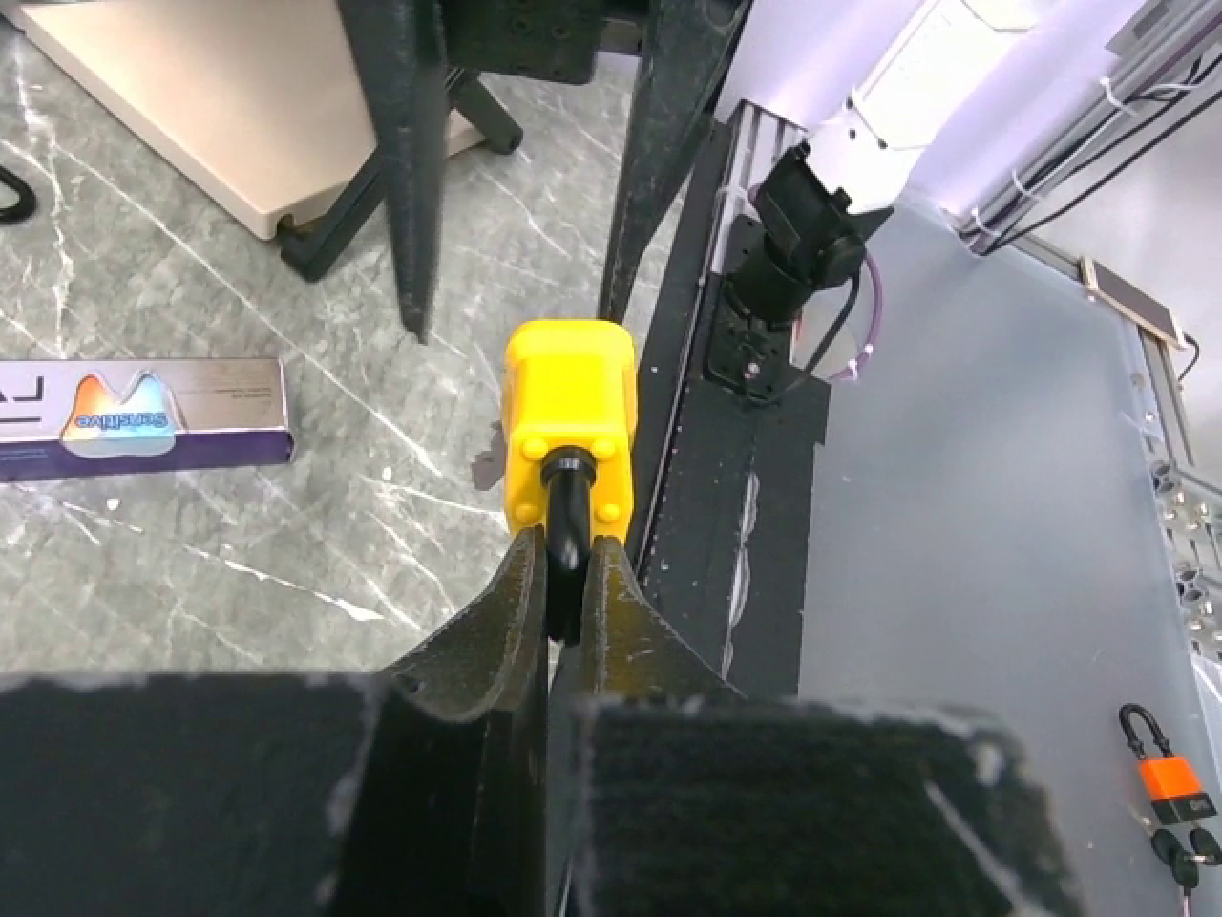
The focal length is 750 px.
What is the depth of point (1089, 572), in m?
0.642
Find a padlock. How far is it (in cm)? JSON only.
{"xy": [1180, 801], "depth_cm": 52.6}
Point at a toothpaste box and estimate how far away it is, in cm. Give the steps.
Position in the image: (111, 415)
Opposite edges: (145, 362), (147, 471)
Apparent size = √((147 − 145)² + (471 − 362)²) = 109 px
Physical size ≈ 5.8 cm
Distance = focal length × physical size ÷ apparent size = 750 × 5.8 ÷ 109 = 39.9 cm
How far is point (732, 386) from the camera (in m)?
0.584
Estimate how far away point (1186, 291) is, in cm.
91.9
